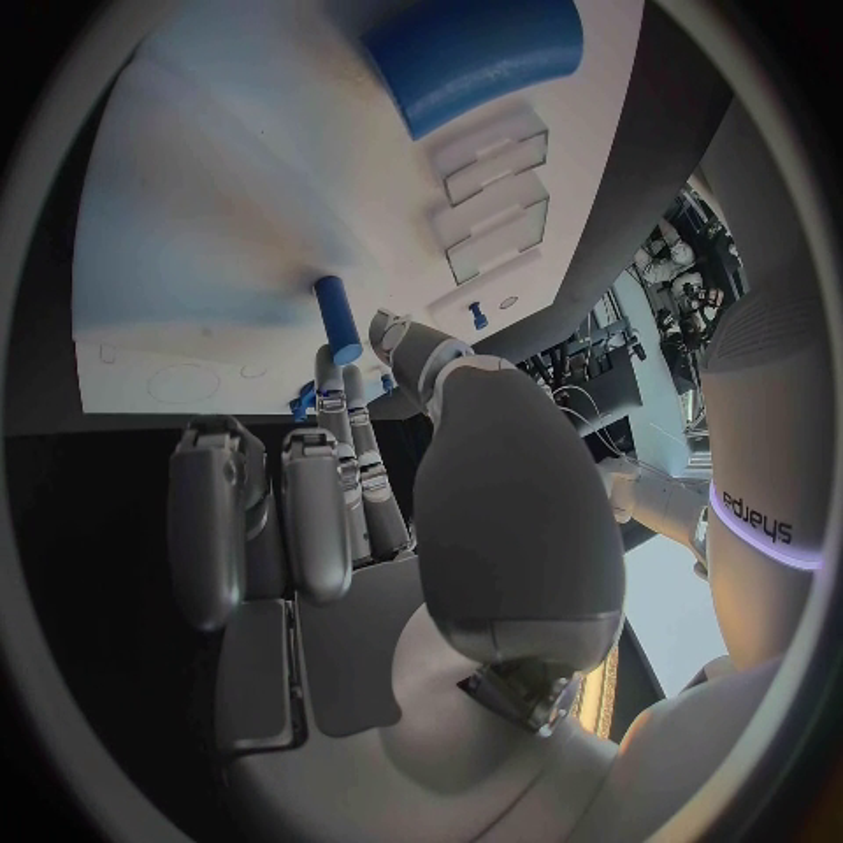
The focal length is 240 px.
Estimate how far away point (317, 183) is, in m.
0.075
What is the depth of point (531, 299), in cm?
25.8
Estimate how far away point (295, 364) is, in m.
0.197
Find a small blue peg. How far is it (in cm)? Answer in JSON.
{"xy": [338, 317], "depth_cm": 11.7}
